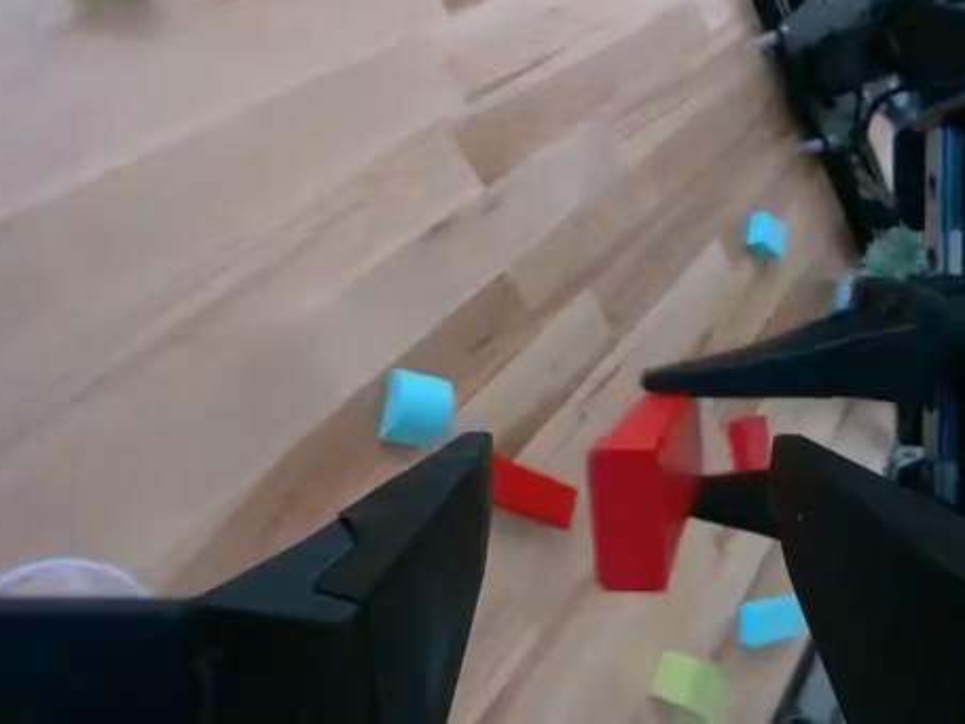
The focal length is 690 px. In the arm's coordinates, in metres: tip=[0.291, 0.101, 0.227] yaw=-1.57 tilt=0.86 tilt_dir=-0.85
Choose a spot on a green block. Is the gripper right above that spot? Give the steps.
Green block: at (688, 680)
Going straight down, the gripper lands at: (230, 471)
Offset right in the image ~ 0.272 m
Offset up in the image ~ -0.130 m
Image right, in the arm's axes = (cos(yaw), sin(yaw)) = (cos(-1.57), sin(-1.57)) = (0.001, -1.000)
Image up, in the arm's axes = (-sin(yaw), cos(yaw)) = (1.000, 0.001)
Move = offset right * image right + offset up * image up = 0.272 * (0.001, -1.000) + (-0.130) * (1.000, 0.001) = (-0.130, -0.272) m
Goal = tip + move = (0.291, 0.101) + (-0.130, -0.272) = (0.161, -0.171) m
Length of the move = sqrt((-0.130)**2 + (-0.272)**2) = 0.301 m
Lined up (within 0.02 m)? 0.301 >= 0.02, so no
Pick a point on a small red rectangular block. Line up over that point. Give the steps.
Small red rectangular block: at (750, 428)
Going straight down, the gripper lands at: (230, 471)
Offset right in the image ~ 0.366 m
Offset up in the image ~ 0.033 m
Image right, in the arm's axes = (cos(yaw), sin(yaw)) = (cos(-1.57), sin(-1.57)) = (0.001, -1.000)
Image up, in the arm's axes = (-sin(yaw), cos(yaw)) = (1.000, 0.001)
Move = offset right * image right + offset up * image up = 0.366 * (0.001, -1.000) + 0.033 * (1.000, 0.001) = (0.033, -0.366) m
Goal = tip + move = (0.291, 0.101) + (0.033, -0.366) = (0.324, -0.265) m
Length of the move = sqrt(0.033**2 + (-0.366)**2) = 0.367 m
Lined up before moving (within 0.02 m)? 0.367 >= 0.02, so no
